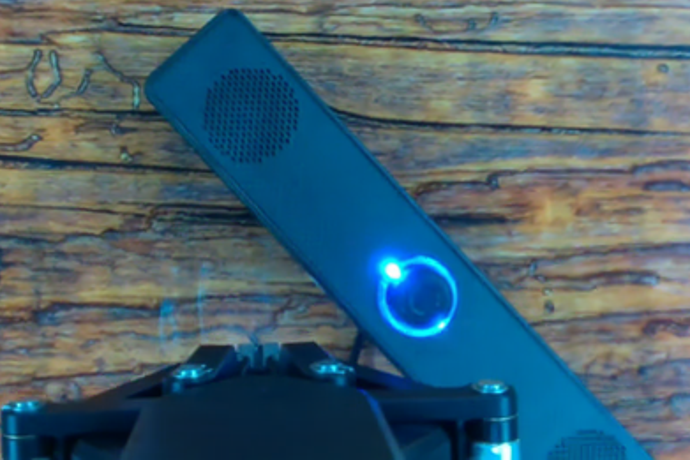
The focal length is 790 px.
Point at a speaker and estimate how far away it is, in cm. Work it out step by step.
Location: (232, 96)
Endpoints: (347, 313), (438, 230)
Span in the image = sqrt((438 - 347)**2 + (313 - 230)**2) = 123 px
Physical span ~ 5.7 cm
Distance from the camera = focal length * physical span / span in the image = 790 * 5.7 / 123 = 36.6 cm
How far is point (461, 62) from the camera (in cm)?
42.0
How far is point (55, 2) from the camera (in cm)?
41.4
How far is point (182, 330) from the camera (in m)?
0.420
